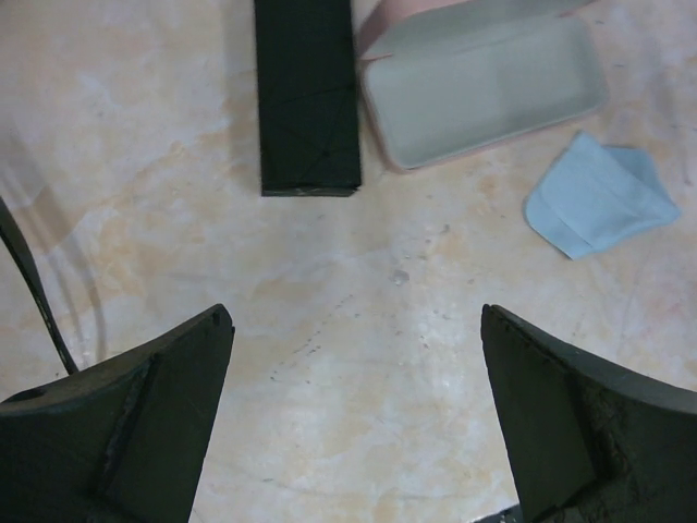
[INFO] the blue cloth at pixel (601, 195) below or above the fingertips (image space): above
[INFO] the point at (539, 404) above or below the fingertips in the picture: below
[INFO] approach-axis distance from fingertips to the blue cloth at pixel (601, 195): 14.3 cm
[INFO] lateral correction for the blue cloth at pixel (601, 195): 16.8 cm right
